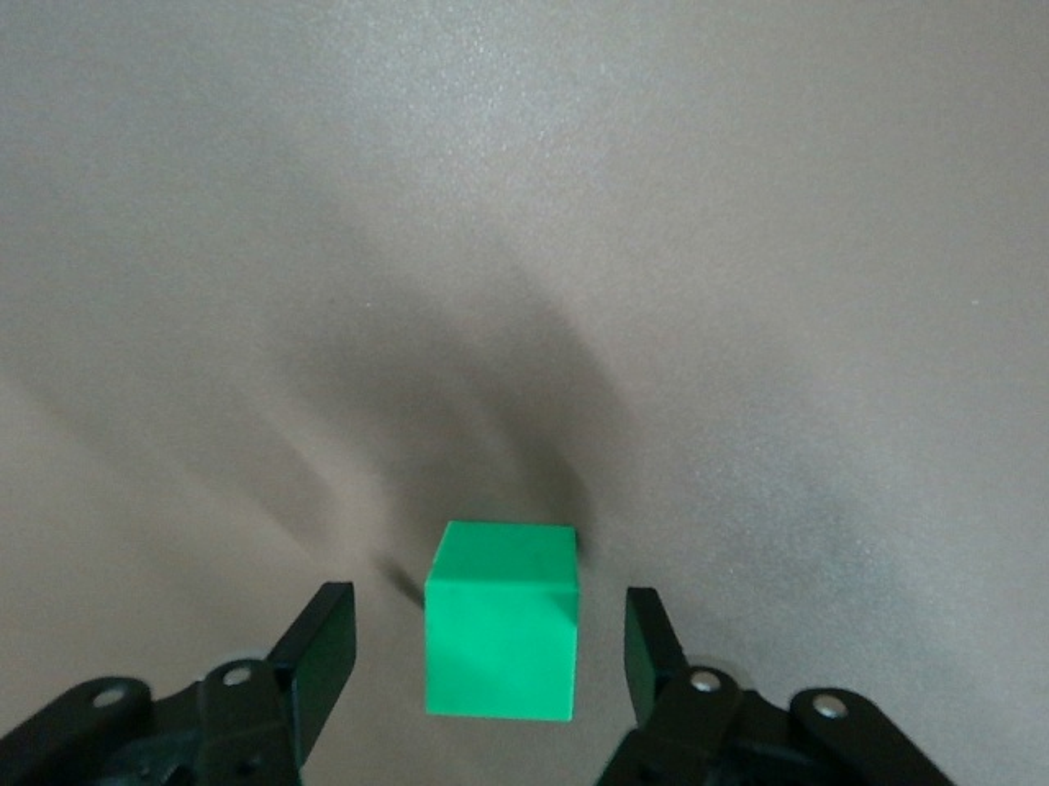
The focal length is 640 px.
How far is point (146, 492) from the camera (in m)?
0.16
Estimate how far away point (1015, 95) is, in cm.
14.1
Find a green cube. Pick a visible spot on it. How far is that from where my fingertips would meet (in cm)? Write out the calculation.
Where the fingertips would meet: pixel (489, 640), depth ≈ 16.4 cm
Green cube: pixel (500, 619), depth ≈ 13.3 cm
Forward = object depth - fingertip depth = 13.3 - 16.4 = -3.1 cm
Right of the fingertips ≈ 0.4 cm
Down from the fingertips ≈ -1.6 cm
Total distance = sqrt(forward^2 + right^2 + down^2) = sqrt((-3.1)^2 + 0.4^2 + (-1.6)^2) = 3.5 cm
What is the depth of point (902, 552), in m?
0.16
